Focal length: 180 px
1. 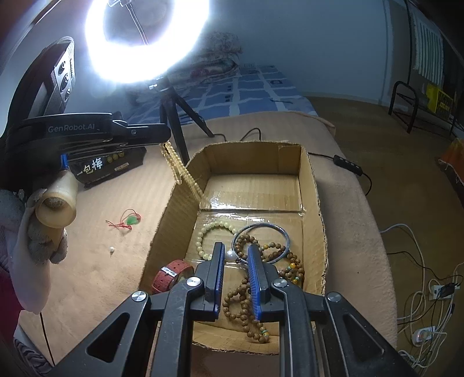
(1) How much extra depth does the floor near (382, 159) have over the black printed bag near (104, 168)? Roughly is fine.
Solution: about 338 millimeters
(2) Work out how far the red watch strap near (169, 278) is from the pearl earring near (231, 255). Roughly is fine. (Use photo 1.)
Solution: about 87 millimeters
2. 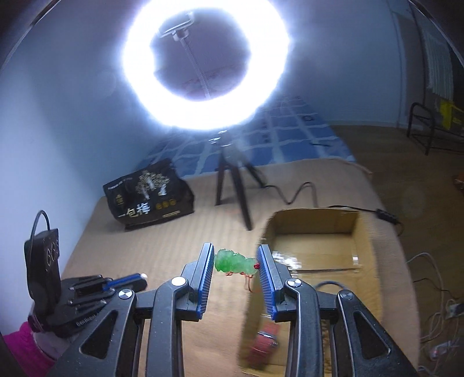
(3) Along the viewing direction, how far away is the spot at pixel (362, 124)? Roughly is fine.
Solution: about 1282 millimeters
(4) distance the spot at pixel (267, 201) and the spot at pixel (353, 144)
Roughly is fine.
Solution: about 1169 millimeters
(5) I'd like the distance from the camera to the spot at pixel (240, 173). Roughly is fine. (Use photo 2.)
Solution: about 345 millimeters
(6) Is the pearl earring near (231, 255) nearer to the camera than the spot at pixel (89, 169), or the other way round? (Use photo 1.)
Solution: the pearl earring near (231, 255)
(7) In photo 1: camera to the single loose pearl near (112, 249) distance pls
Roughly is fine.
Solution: about 262 millimeters
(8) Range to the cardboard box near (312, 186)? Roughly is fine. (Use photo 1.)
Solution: about 203 millimeters
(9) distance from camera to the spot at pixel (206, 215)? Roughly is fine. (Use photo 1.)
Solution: about 268 millimeters
